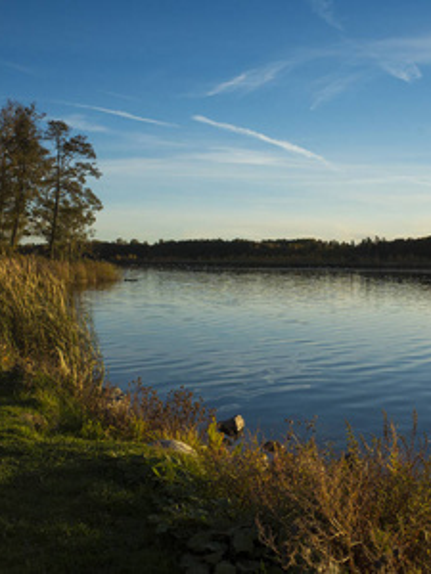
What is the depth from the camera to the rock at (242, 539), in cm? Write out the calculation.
Edges: (244, 528), (243, 553)
True span parallel to the image plane ≈ 20.7 cm
Span in the image = sqrt((244 - 243)^2 + (553 - 528)^2) = 25 px
Focal length ≈ 580 px
Distance from the camera = focal length * true span / span in the image = 580 * 20.7 / 25 = 480.2 cm
